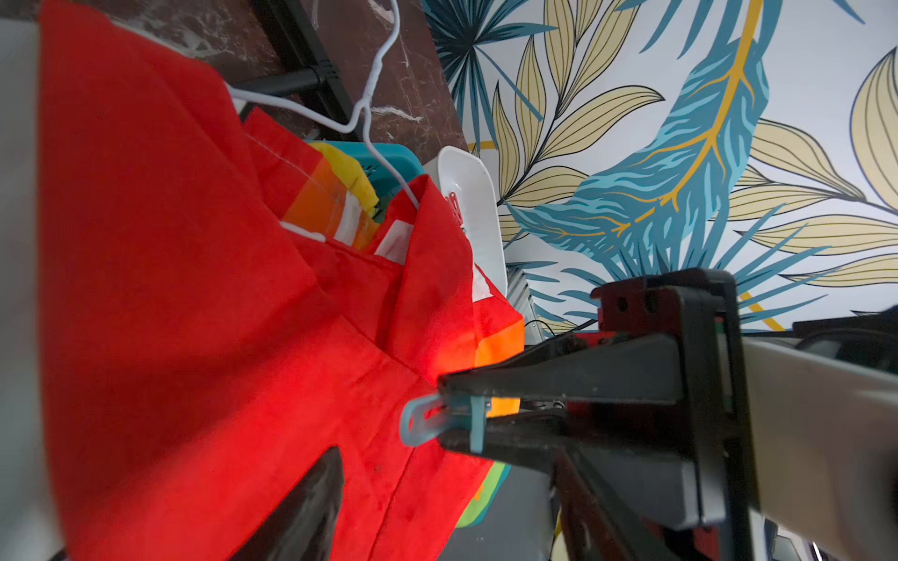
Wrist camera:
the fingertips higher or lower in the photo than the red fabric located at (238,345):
Lower
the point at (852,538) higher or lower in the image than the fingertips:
Lower
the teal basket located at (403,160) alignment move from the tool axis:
Left by 46 mm, then up by 43 mm
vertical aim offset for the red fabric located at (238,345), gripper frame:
Up by 18 mm
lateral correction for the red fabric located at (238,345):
Left
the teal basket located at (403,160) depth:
330 mm
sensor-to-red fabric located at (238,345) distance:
111 mm
